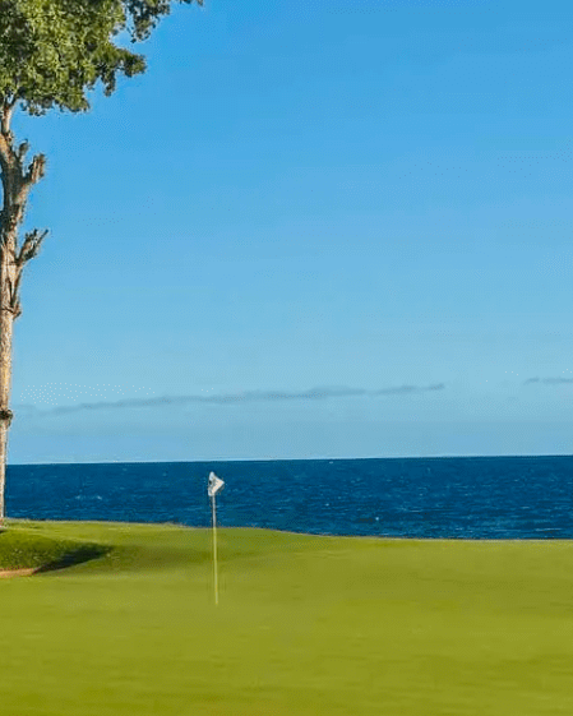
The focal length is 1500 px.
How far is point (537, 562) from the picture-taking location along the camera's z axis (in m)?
30.2

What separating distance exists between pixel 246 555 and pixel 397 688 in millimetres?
17151

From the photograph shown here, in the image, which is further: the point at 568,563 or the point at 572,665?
the point at 568,563

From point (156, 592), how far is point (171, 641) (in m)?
6.94

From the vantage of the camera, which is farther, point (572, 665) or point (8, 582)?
point (8, 582)

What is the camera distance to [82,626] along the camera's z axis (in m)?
20.4

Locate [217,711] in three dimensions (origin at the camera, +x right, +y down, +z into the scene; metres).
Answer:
(-0.65, 3.38, 14.20)

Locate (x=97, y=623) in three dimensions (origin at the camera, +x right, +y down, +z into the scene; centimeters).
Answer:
(-264, 373, 2083)

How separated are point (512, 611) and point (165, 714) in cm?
997

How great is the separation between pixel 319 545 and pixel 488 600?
10815mm

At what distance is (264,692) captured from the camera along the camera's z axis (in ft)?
49.7

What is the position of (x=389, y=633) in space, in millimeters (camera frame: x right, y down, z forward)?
(1364, 3639, 19853)

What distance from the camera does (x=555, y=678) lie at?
1616 cm

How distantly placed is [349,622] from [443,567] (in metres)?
7.97

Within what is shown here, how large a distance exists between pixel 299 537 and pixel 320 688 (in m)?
21.7

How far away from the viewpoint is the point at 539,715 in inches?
556

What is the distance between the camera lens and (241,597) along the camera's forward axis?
2472 cm

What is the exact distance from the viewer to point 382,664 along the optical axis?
17.0 meters

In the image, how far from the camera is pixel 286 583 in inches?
1058

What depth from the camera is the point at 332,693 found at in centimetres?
1518
